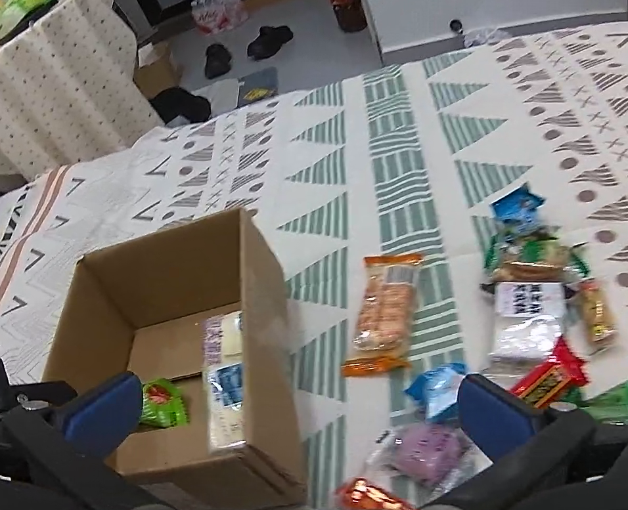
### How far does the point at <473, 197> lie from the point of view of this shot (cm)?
about 42.4 centimeters

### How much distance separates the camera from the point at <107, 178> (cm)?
about 70.6 centimeters

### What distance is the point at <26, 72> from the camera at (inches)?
about 30.4 inches

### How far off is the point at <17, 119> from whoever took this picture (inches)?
about 32.2 inches

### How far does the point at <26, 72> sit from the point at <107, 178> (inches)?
about 13.1 inches

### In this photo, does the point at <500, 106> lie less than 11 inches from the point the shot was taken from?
no

